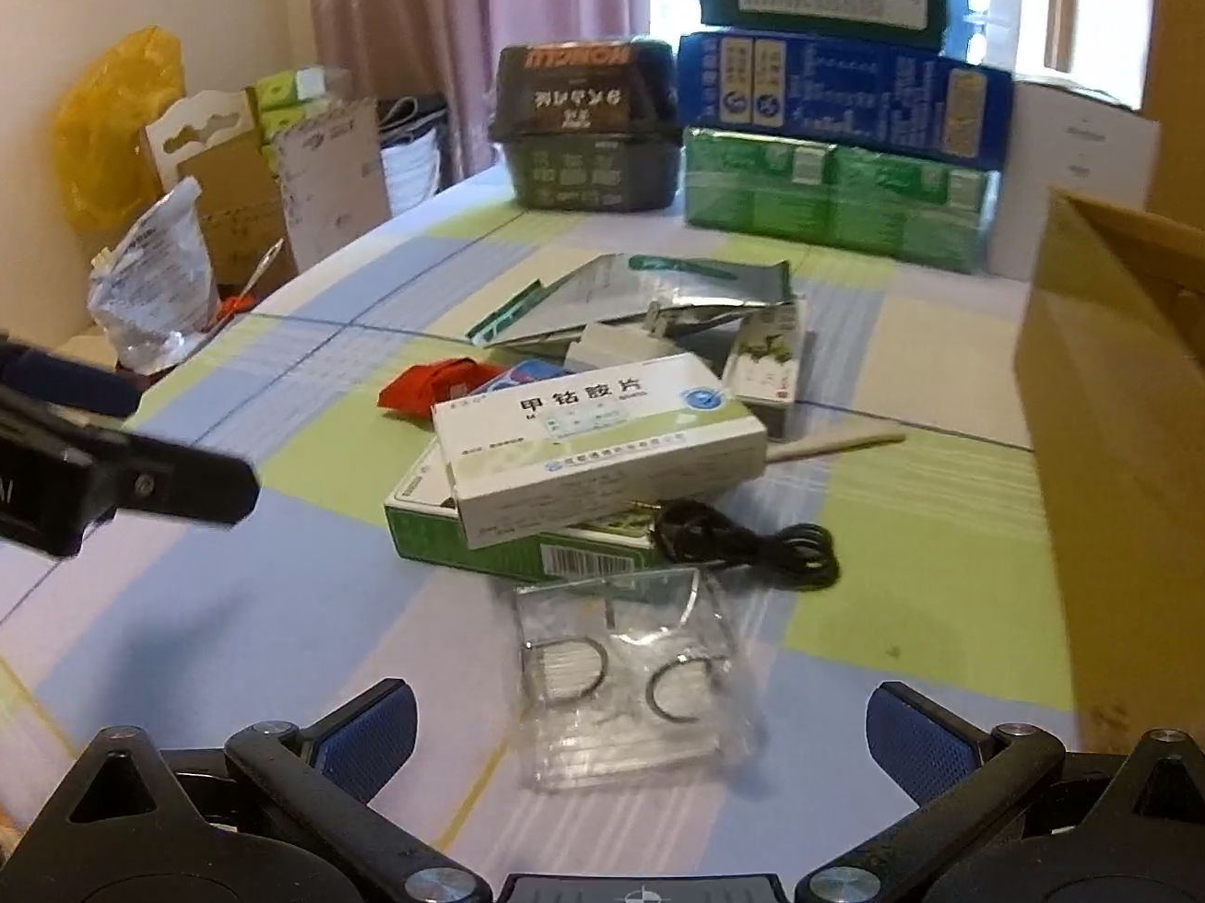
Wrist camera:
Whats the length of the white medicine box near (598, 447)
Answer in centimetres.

11.7 centimetres

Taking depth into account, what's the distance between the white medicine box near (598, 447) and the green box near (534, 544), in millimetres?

45 millimetres

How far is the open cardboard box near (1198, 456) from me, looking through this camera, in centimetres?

15.5 centimetres

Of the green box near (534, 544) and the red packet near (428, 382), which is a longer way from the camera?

The red packet

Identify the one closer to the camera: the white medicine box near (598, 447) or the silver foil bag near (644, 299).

The white medicine box

